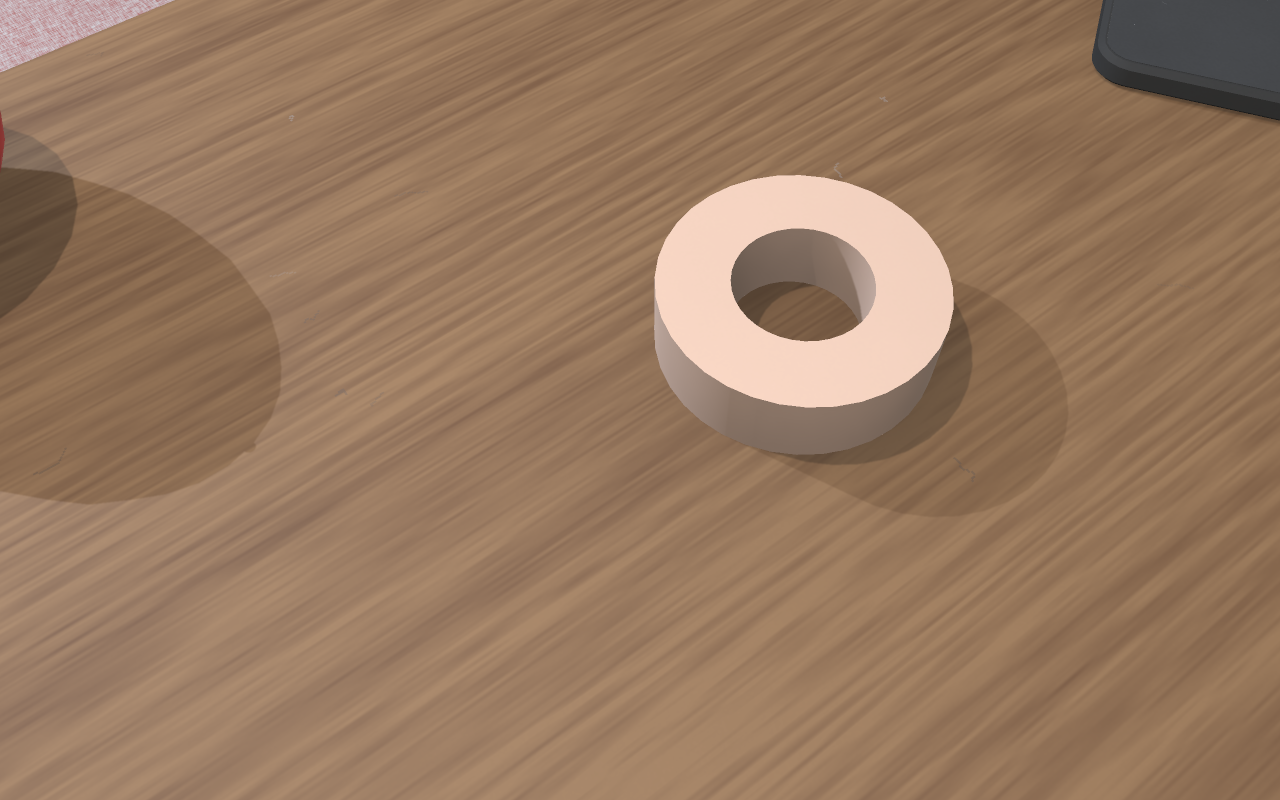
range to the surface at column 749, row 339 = 0.240 m
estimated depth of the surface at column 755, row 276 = 0.267 m
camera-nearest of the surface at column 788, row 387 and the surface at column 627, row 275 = the surface at column 788, row 387
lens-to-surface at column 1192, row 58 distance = 0.304 m
